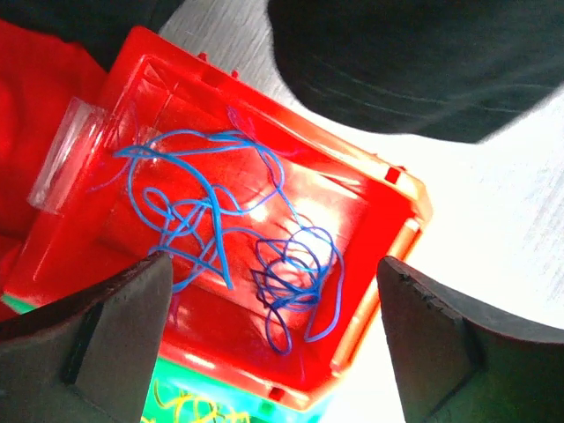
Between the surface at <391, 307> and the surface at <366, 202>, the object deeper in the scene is the surface at <366, 202>.
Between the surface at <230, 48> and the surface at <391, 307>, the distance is 174 millimeters.
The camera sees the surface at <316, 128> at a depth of 162 millimeters.
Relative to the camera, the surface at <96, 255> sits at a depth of 206 millimeters.
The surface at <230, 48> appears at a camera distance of 224 millimeters.
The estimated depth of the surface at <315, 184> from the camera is 241 millimeters.
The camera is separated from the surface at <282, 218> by 240 millimeters.
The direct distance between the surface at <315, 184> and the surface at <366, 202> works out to 35 millimeters.
